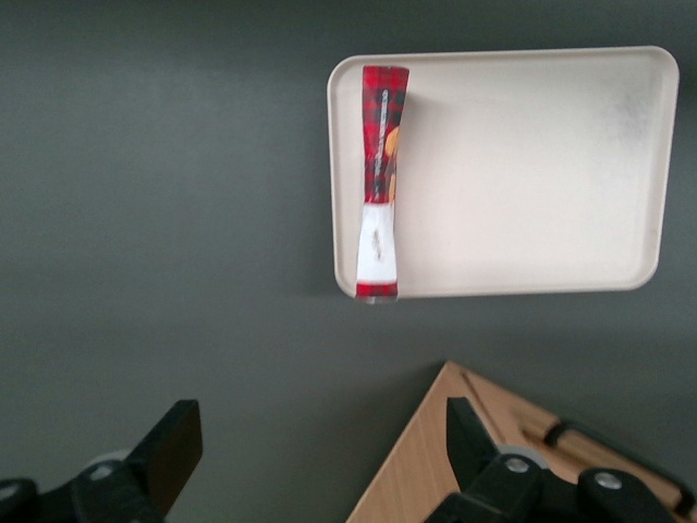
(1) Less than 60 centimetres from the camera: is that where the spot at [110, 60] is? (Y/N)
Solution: Y.
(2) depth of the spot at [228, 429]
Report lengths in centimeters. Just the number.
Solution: 54.3
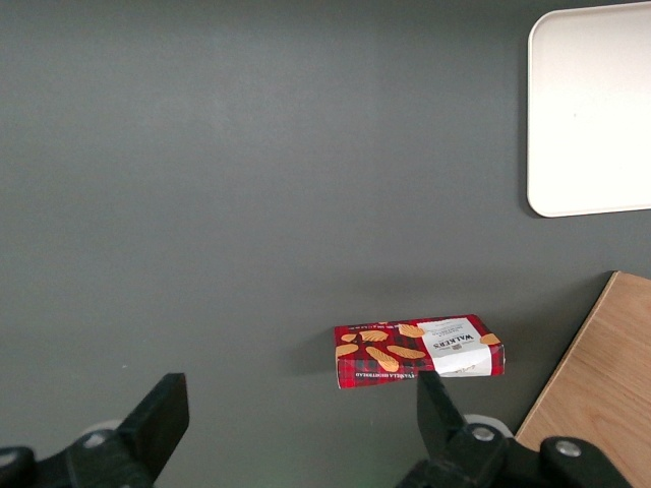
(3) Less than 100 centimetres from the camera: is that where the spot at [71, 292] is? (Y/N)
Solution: Y.
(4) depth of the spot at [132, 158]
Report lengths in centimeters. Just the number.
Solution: 54.2
